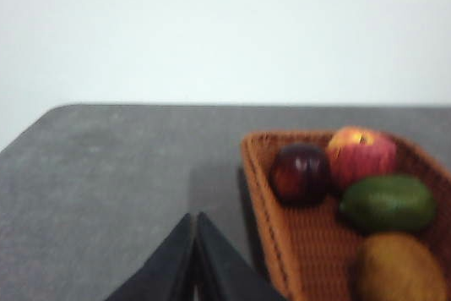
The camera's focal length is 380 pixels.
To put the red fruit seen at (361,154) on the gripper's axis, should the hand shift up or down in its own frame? down
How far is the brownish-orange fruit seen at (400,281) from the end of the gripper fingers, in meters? 0.199 m
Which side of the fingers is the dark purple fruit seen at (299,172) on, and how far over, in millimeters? 101 mm right
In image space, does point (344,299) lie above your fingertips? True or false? false
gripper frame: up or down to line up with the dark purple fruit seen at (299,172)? down
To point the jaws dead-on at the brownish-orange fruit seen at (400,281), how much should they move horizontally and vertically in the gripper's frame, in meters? 0.134 m right; 0.110 m down
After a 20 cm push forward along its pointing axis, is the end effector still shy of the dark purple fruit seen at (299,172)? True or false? true
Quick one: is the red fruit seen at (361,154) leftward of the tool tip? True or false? false
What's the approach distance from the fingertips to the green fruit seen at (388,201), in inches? 7.5 in
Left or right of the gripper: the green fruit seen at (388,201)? right
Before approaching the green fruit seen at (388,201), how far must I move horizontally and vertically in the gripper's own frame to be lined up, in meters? 0.168 m right; 0.105 m down
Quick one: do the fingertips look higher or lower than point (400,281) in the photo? higher
